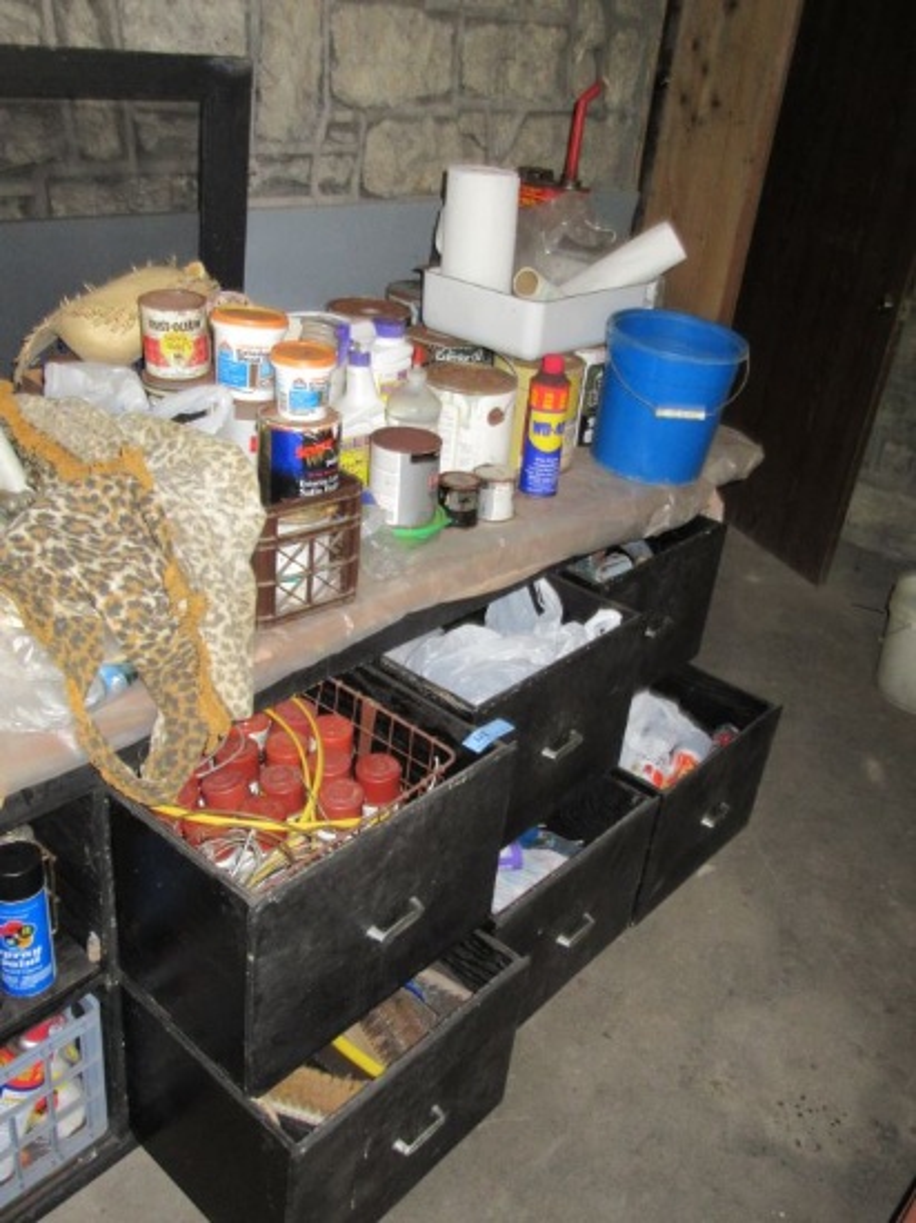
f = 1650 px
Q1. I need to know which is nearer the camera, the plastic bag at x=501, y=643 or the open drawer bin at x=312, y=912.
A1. Looks like the open drawer bin.

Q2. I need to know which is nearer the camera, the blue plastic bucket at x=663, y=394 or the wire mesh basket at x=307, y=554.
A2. Looks like the wire mesh basket.

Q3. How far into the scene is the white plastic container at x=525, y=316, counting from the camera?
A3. About 250.9 cm.

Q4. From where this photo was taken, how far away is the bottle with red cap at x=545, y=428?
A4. 247.5 cm from the camera.

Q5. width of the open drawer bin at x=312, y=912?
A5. Maybe 39.6 cm.

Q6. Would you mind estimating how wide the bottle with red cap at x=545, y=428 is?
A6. Roughly 5.7 cm.

